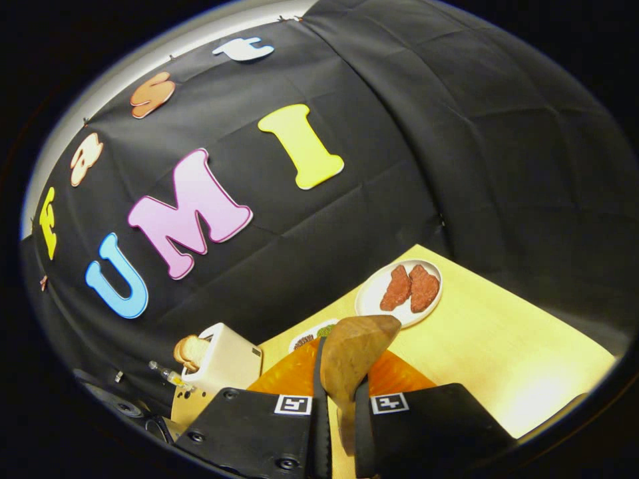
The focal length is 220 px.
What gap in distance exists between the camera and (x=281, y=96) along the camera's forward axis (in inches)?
22.33

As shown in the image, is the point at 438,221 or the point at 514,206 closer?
the point at 514,206

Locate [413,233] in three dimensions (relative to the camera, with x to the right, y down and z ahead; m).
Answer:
(0.367, -0.030, 0.775)

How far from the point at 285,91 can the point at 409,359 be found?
919 mm

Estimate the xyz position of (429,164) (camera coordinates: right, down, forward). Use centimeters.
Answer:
(40.0, -32.0, 66.7)

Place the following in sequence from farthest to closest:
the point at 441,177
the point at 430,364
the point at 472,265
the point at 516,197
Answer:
the point at 472,265, the point at 441,177, the point at 516,197, the point at 430,364

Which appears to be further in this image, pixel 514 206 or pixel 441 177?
pixel 441 177

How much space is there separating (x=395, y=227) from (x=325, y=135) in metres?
0.448

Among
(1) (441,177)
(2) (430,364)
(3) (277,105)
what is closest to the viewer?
(2) (430,364)

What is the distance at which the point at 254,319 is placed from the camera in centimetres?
66.6

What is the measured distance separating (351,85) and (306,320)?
96.5 centimetres

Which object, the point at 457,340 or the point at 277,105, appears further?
the point at 277,105

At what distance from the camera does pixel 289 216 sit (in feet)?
2.142

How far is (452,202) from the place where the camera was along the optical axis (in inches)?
26.94

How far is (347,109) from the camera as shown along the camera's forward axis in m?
0.631

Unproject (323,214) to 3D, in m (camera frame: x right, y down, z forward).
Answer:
(0.013, -0.091, 0.678)

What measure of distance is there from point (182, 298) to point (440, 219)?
107.0cm

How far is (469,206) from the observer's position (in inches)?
24.80

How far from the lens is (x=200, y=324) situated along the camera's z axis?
24.42 inches

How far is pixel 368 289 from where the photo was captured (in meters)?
0.534

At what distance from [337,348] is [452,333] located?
331mm

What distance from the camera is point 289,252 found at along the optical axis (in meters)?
0.669

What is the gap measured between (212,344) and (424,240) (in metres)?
0.841
